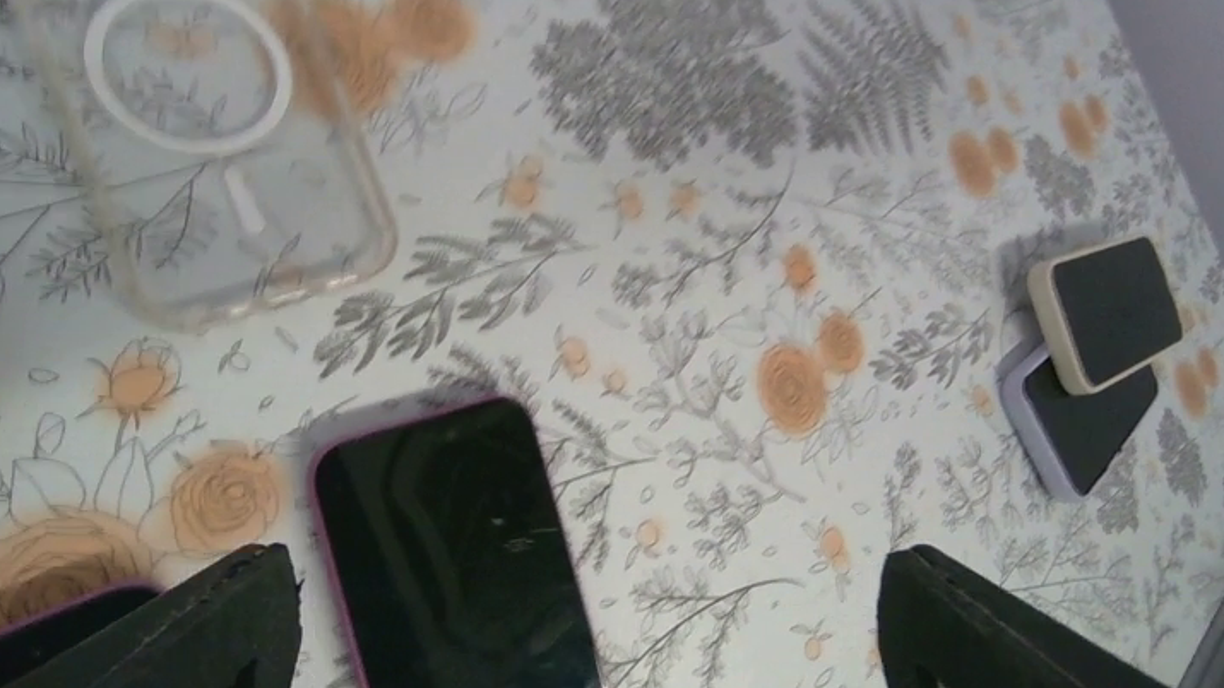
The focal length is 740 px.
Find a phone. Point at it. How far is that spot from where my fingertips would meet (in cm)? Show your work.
Where the fingertips would meet: at (590, 585), depth ≈ 9.5 cm
Phone: at (464, 618), depth ≈ 21.8 cm
Forward = object depth - fingertip depth = 21.8 - 9.5 = 12.3 cm
Right of the fingertips ≈ -3.5 cm
Down from the fingertips ≈ 5.4 cm
Distance = √(forward² + right² + down²) = √(12.3² + (-3.5)² + 5.4²) = 13.9 cm
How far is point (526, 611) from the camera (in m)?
0.228
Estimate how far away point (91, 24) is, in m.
0.206
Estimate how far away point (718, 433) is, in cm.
28.9
